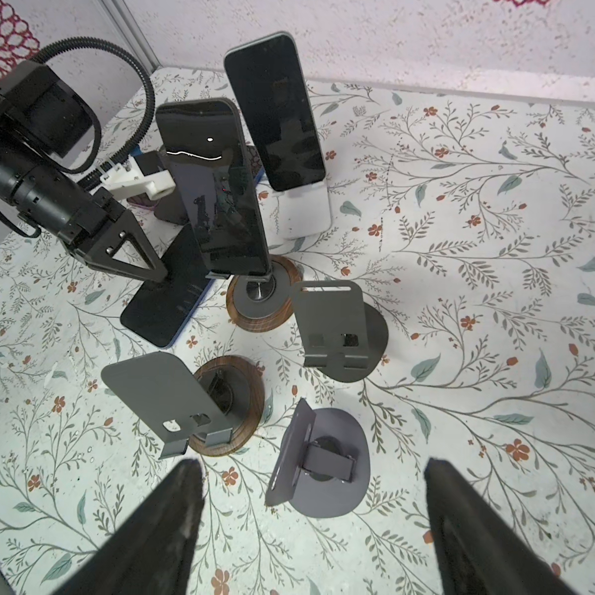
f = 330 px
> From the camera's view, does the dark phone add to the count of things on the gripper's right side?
no
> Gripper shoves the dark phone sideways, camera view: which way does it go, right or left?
left
